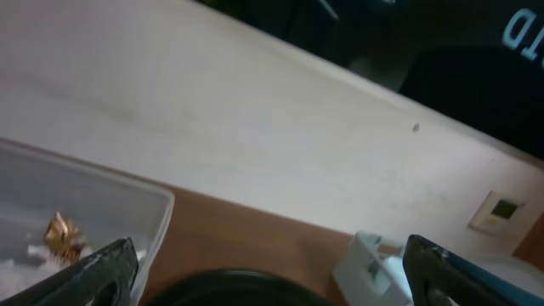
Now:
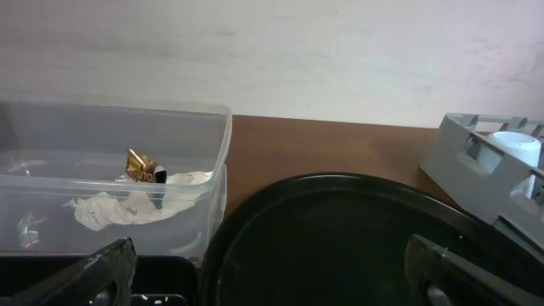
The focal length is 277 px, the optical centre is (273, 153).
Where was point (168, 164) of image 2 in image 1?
[92, 234]
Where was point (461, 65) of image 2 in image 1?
[375, 187]
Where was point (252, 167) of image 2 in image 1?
[180, 249]
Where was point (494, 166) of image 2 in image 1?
[385, 288]
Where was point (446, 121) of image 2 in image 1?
[356, 239]
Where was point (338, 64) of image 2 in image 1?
[280, 164]
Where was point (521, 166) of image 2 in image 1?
[402, 295]
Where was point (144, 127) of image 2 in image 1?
[81, 193]
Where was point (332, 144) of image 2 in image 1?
[260, 236]
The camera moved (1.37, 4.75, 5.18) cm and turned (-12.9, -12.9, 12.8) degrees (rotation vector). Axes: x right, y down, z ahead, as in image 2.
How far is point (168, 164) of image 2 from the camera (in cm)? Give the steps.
Match in image 1: (92, 234)
Lens distortion: small
Corrected for the turn = (92, 234) rotated by (12.9, 12.9, -12.8) degrees = (189, 191)
Shift in y = 191 − 164 = 27 px
Pixels from centre = 191 − 153 = 38 px
Depth = (focal length × move down − pixels from centre × move ahead) ÷ shift = (277 × 4.75 − 38 × 5.18) ÷ 27 = (1315.75 − 196.84) ÷ 27 = 1118.91 ÷ 27 = 41.4 cm
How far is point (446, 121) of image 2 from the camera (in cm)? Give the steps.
Match in image 1: (356, 239)
Lens distortion: small
Corrected for the turn = (356, 239) rotated by (12.9, 12.9, -12.8) degrees = (437, 151)
Shift in y = 151 − 121 = 30 px
Pixels from centre = 151 − 153 = -2 px
Depth = (focal length × move down − pixels from centre × move ahead) ÷ shift = (277 × 4.75 − (-2) × 5.18) ÷ 30 = (1315.75 − (-10.36)) ÷ 30 = 1326.11 ÷ 30 = 44.2 cm
